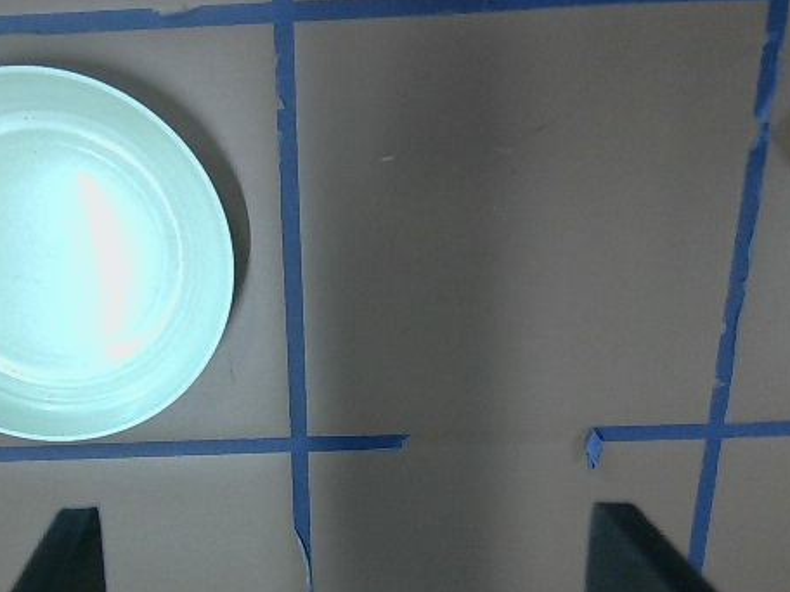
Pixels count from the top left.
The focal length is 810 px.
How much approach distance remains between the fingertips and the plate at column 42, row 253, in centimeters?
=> 28.1
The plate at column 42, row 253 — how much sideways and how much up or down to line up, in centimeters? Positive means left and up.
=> (14.8, 2.0)
